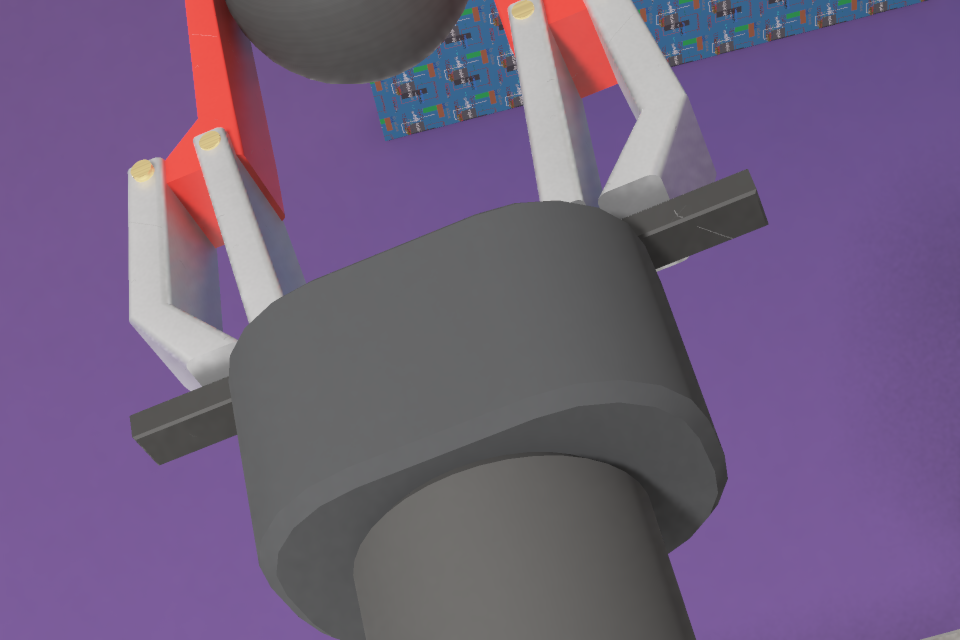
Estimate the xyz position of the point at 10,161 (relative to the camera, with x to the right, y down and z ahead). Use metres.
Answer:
(-0.522, -0.176, 2.087)

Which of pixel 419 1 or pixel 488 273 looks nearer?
pixel 488 273

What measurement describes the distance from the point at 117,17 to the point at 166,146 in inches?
9.88

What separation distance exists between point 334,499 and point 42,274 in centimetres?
172.2

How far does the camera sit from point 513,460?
0.29 meters

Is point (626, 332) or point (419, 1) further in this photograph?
point (419, 1)

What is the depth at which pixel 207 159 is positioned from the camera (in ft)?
1.21

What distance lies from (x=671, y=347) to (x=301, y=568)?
0.07m

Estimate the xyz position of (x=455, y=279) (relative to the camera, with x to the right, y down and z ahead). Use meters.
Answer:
(-0.004, -0.007, 0.309)

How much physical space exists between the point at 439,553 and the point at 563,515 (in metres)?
0.02

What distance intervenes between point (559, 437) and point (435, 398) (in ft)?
0.07

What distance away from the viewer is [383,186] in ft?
6.46

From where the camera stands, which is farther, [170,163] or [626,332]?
[170,163]

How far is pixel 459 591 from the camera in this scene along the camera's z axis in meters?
0.28

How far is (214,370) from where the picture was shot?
1.131 feet

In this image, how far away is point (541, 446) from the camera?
0.30 m

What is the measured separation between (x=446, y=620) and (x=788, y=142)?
1687mm

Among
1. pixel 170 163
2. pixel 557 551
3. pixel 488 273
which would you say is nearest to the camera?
pixel 557 551

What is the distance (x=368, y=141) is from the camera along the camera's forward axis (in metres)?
2.02

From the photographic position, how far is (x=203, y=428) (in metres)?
0.35

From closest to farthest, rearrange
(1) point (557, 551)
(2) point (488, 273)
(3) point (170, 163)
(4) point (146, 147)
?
(1) point (557, 551) → (2) point (488, 273) → (3) point (170, 163) → (4) point (146, 147)

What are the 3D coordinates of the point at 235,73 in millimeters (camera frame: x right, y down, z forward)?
(-51, -51, 392)

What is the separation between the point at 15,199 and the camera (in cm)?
204.4
